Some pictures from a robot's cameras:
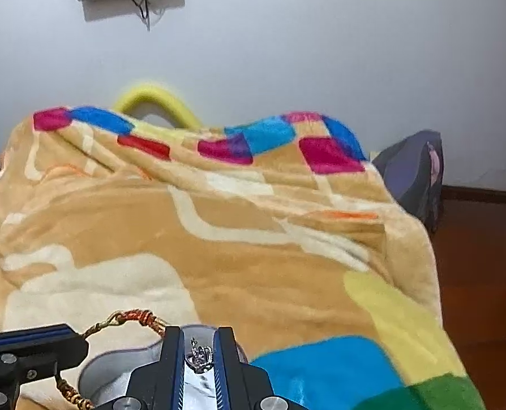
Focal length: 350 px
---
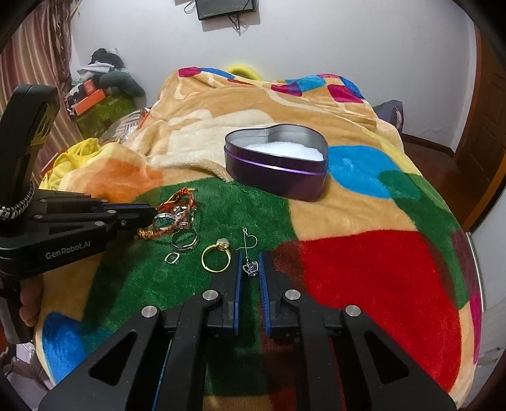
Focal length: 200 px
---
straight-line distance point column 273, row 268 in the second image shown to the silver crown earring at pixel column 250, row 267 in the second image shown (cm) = 2.0
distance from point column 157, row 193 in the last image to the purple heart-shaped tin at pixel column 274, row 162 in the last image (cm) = 11.8
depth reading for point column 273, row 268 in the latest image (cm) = 10.0
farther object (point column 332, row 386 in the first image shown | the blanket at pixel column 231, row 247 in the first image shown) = blanket at pixel column 231, row 247 in the first image shown
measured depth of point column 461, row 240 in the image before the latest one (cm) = 134.8
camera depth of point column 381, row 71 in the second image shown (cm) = 88.2
